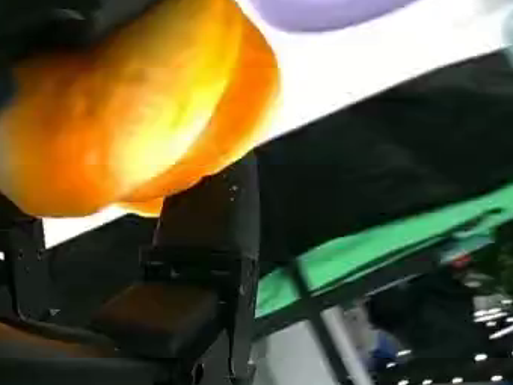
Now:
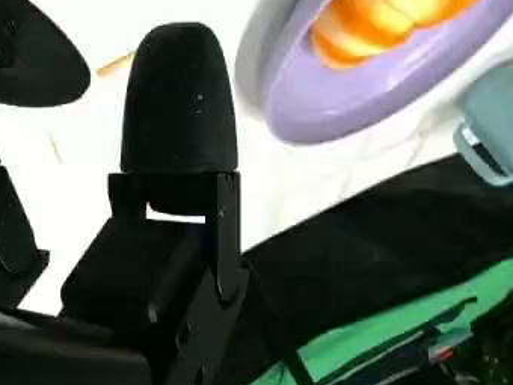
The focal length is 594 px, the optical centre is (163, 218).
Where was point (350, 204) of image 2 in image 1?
[373, 99]
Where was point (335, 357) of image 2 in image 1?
[341, 263]
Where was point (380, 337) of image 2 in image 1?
[391, 245]
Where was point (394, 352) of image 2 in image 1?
[405, 258]
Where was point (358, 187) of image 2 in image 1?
[377, 86]
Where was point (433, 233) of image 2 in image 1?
[463, 137]
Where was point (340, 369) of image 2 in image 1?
[344, 275]
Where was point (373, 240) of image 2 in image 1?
[393, 142]
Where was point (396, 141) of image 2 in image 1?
[428, 31]
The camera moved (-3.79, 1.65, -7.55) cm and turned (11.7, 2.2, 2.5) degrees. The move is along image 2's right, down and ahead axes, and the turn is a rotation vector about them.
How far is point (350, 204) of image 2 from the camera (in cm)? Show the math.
Match in image 1: (373, 99)
Lens distortion: small
With the camera's turn undone = (373, 99) rotated by (-11.7, -2.2, -2.5) degrees = (341, 214)
Disparity in y = 214 - 204 = 10 px
Pixels from centre = 214 - 218 = -4 px
Depth = (focal length × move down - pixels from centre × move ahead) / disparity = (594 × 1.65 - (-4) × (-7.55)) / 10 = (980.1 - 30.2) / 10 = 949.9 / 10 = 95.0 cm
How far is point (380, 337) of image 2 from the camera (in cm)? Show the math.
Match in image 1: (391, 245)
Lens distortion: small
With the camera's turn undone = (391, 245) rotated by (-11.7, -2.2, -2.5) degrees = (375, 358)
Disparity in y = 358 - 337 = 21 px
Pixels from centre = 358 - 218 = 140 px
Depth = (focal length × move down - pixels from centre × move ahead) / disparity = (594 × 1.65 - 140 × (-7.55)) / 21 = (980.1 - (-1057)) / 21 = 2037.1 / 21 = 97.0 cm
